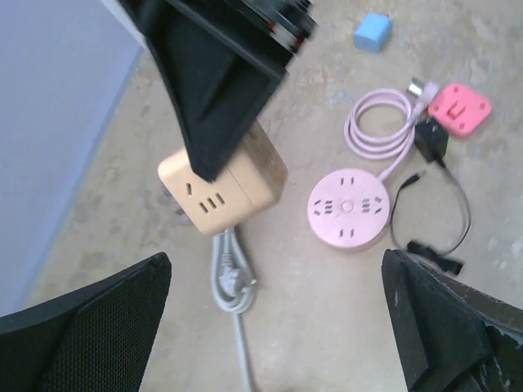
- If a tool sweeps the pink plug leftward in the camera image, does the pink plug get closer to the round pink socket? Format: JSON
- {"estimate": "yes"}
- In this frame rotated by 180 degrees, is the round pink socket to the left or right of the pink plug? Format: JSON
- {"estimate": "right"}
